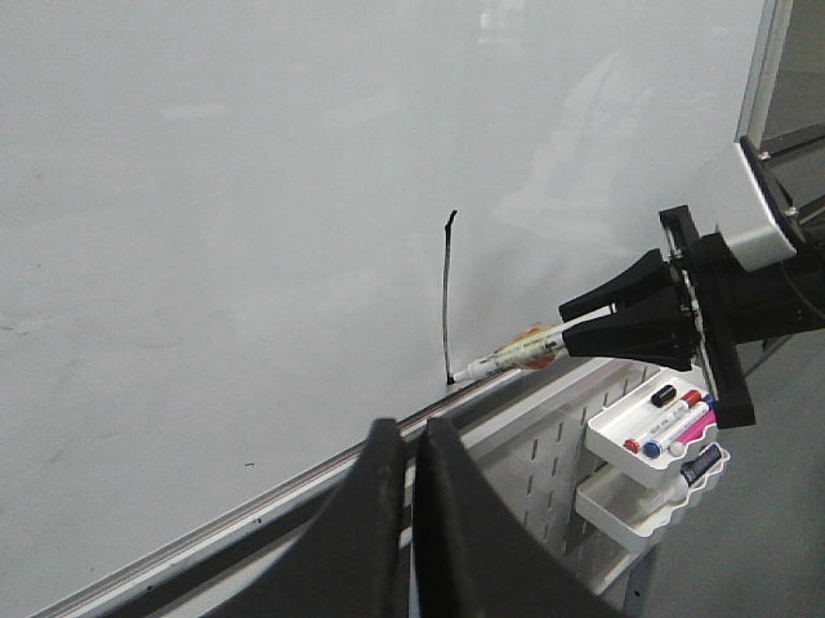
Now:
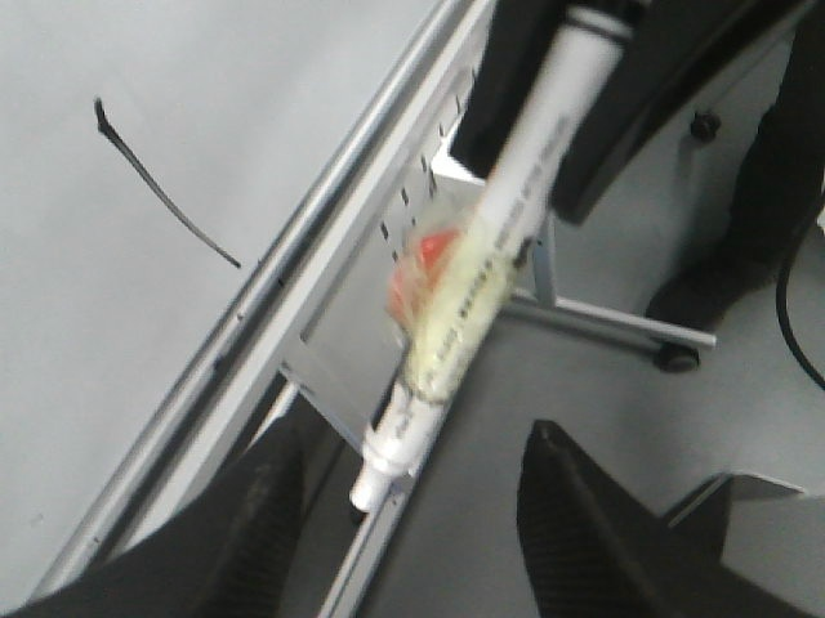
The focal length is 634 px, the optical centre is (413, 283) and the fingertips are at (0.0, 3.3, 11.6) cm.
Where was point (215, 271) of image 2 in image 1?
[437, 370]
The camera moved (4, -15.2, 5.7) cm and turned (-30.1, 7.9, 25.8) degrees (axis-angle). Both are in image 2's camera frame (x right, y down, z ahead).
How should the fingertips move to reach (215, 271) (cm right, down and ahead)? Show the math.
Same point in image 1: (437, 370)
Lens distortion: small
Without the rotation = (437, 370) rotated by (30.1, -7.9, -25.8) degrees = (308, 34)
Parallax in y = 34 - 271 = -237 px
Pixels from centre = 34 - 283 = -249 px
Depth = (focal length * move down - pixels from centre * move ahead) / parallax = (634 * (-15.2) - (-249) * 5.7) / (-237) = (-9636.8 - (-1419.3)) / (-237) = -8217.5 / (-237) = 34.7 cm
Right of the camera = (x - centre x) * depth / focal length = (215 - 413) * 34.7 / 634 = -10.8 cm
Down from the camera = (y - centre y) * depth / focal length = (271 - 283) * 34.7 / 634 = -0.7 cm
From the fingertips = (right, down, depth) - fingertips = (-10.8, -0.7, 34.7) - (0.0, 3.3, 11.6) = (-10.8, -4.0, 23.1) cm
Is that point where the fingertips would close? no
